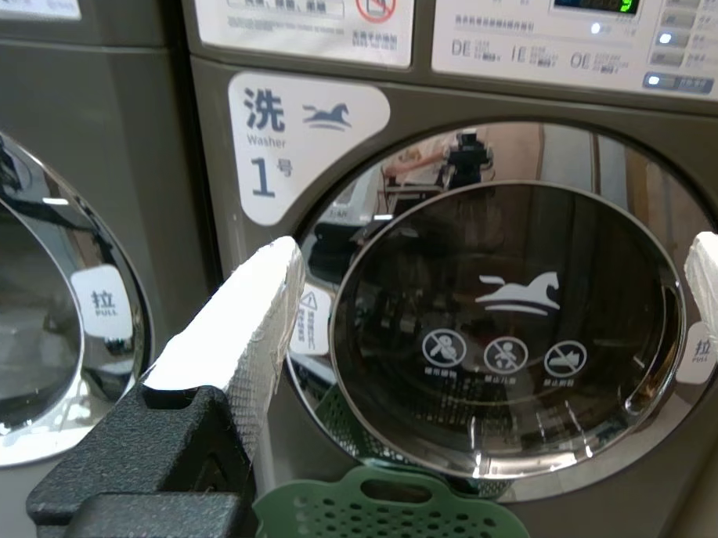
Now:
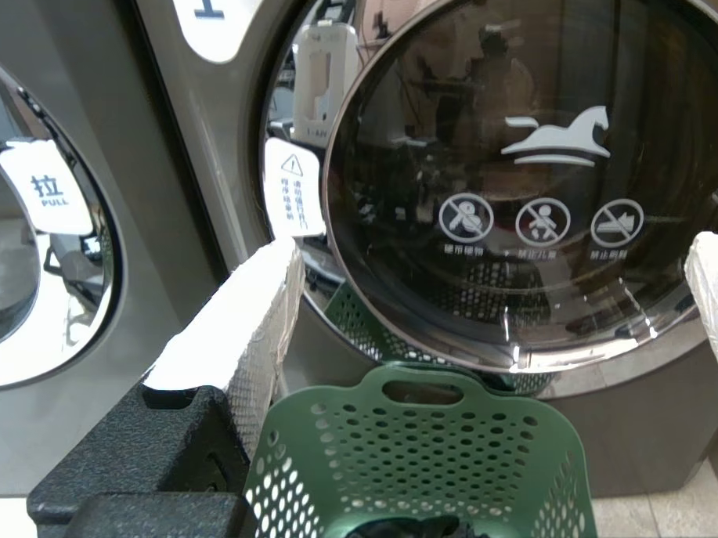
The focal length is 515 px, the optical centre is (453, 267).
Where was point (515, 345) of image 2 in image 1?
[478, 453]
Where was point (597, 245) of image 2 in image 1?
[549, 375]
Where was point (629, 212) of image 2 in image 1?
[575, 351]
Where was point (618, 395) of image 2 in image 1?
[568, 502]
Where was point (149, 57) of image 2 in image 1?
[204, 206]
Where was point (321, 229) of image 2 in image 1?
[325, 350]
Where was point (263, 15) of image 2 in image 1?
[304, 197]
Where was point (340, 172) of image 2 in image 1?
[347, 302]
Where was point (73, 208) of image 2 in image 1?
[120, 318]
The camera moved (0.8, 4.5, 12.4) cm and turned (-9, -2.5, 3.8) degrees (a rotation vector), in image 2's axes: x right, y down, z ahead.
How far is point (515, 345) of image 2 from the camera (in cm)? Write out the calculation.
Match in image 1: (478, 453)
Lens distortion: small
Without the rotation = (478, 453) rotated by (9, 2.5, -3.8) degrees = (508, 364)
Shift in y = 364 - 345 = 19 px
Pixels from centre = 364 - 267 = 97 px
Depth = (focal length * move down - pixels from centre * move ahead) / shift = (515 * 4.5 - 97 * 12.4) / 19 = (2317.5 - 1202.8) / 19 = 1114.7 / 19 = 58.7 cm
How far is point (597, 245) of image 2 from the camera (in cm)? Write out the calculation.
Match in image 1: (549, 375)
Lens distortion: small
Without the rotation = (549, 375) rotated by (9, 2.5, -3.8) degrees = (575, 286)
Shift in y = 286 - 245 = 41 px
Pixels from centre = 286 - 267 = 19 px
Depth = (focal length * move down - pixels from centre * move ahead) / shift = (515 * 4.5 - 19 * 12.4) / 41 = (2317.5 - 235.6) / 41 = 2081.9 / 41 = 50.8 cm
